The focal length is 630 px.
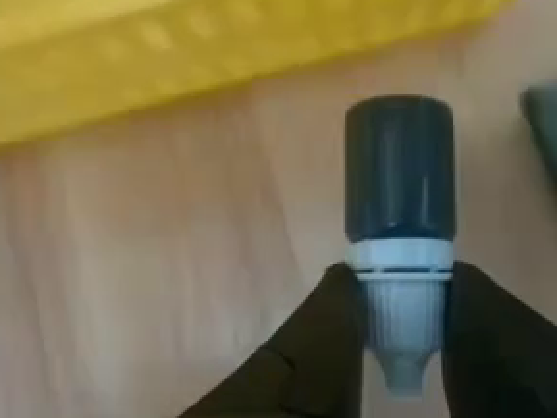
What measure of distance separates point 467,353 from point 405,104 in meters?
0.041

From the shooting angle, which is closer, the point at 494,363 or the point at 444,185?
the point at 494,363

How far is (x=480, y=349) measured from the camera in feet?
0.250

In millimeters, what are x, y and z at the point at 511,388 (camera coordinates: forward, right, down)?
(66, 26, 20)

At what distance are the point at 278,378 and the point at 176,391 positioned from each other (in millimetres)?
65

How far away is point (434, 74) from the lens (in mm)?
128

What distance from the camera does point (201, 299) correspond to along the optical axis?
12.9 cm

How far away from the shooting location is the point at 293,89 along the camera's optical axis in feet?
0.436

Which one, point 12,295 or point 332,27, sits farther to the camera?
point 12,295

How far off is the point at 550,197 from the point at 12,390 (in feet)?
0.375

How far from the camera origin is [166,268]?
0.431 feet

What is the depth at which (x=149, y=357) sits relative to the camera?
129mm

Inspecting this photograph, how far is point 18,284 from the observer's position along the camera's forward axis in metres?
0.137

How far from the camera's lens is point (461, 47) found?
12.7 centimetres

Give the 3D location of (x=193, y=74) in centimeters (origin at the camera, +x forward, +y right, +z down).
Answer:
(12.1, -1.6, -2.6)

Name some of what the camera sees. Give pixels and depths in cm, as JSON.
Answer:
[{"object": "small dark dropper bottle", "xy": [399, 180], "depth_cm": 9.8}]

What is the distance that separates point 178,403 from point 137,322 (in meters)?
0.018

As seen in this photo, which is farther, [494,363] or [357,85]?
[357,85]
